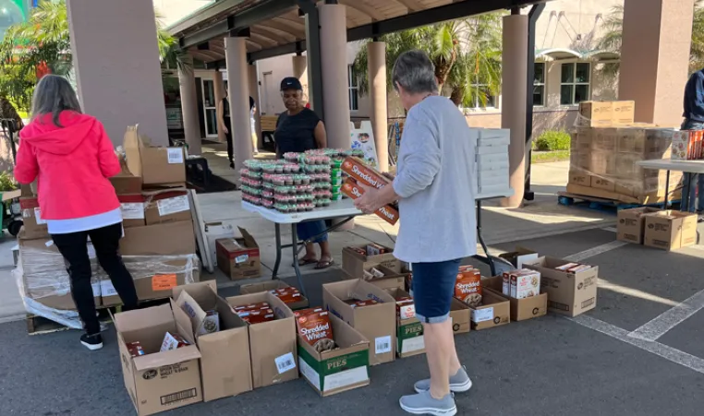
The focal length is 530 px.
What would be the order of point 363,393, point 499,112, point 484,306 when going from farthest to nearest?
1. point 499,112
2. point 484,306
3. point 363,393

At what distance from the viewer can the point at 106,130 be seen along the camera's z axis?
511 centimetres

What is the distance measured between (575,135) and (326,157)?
525cm

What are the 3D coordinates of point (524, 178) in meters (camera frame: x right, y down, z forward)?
(2.71, -0.46, 8.34)

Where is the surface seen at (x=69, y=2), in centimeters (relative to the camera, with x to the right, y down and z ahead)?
(-258, -189, 485)

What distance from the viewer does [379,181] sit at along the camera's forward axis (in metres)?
3.15

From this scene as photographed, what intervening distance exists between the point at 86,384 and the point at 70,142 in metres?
1.53

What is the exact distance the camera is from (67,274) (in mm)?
4117

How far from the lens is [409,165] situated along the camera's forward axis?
2518 mm

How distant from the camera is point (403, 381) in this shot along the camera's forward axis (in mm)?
3252

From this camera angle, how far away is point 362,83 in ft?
52.5

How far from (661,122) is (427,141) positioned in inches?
288

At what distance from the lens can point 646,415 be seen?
2.85 meters

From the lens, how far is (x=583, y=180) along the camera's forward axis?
798 cm

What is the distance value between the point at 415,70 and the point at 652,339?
2.68m

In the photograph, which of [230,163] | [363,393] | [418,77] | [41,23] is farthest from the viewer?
[230,163]

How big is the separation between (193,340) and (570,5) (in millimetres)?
17960

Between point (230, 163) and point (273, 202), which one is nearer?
point (273, 202)

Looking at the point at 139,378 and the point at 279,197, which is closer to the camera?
the point at 139,378

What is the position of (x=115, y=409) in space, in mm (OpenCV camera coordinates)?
(-1340, 1144, 3010)

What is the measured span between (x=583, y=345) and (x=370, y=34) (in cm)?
789

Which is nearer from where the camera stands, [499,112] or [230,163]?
[230,163]

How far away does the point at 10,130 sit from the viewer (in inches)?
340
